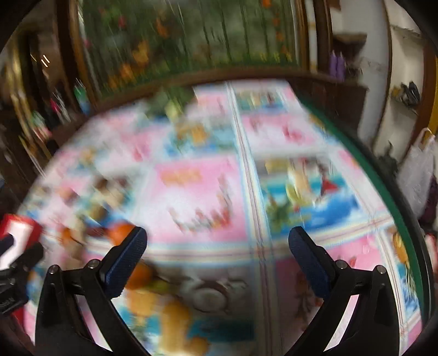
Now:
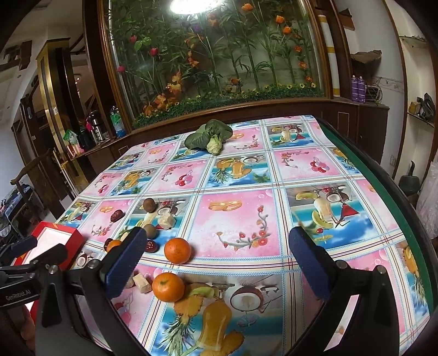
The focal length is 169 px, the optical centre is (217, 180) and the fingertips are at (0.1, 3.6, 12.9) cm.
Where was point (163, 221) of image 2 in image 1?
[113, 201]
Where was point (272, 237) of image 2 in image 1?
[237, 217]
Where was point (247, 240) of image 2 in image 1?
[206, 220]
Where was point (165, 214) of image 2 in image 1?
[115, 192]
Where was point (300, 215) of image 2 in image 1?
[272, 191]
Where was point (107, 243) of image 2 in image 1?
[62, 231]
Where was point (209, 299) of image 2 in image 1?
[165, 297]
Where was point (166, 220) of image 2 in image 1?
[116, 199]
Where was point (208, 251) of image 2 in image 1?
[160, 235]
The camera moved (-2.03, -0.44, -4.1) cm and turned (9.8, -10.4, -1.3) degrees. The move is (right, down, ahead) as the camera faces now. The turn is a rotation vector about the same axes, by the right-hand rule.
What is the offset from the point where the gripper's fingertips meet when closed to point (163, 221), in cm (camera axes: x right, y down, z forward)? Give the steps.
Match in image 1: (113, 201)
Lens distortion: too large to triangulate
Estimated depth ≈ 24.5 cm
Right of the camera ≈ -8.3 cm
Down from the camera ≈ 6.4 cm
From the fingertips = (right, down, depth) − fingertips = (-8.3, 6.4, 24.5) − (0.1, 3.6, 12.9) = (-8.4, 2.8, 11.6) cm
Between the fingers? no
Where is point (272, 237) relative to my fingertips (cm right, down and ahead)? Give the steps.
Match in image 1: (237, 217)
Lens distortion: too large to triangulate
Estimated depth ≈ 19.8 cm
Right of the camera ≈ 7.0 cm
Down from the camera ≈ 7.3 cm
From the fingertips = (right, down, depth) − fingertips = (7.0, 7.3, 19.8) − (0.1, 3.6, 12.9) = (6.9, 3.7, 6.9) cm
Between the fingers? no
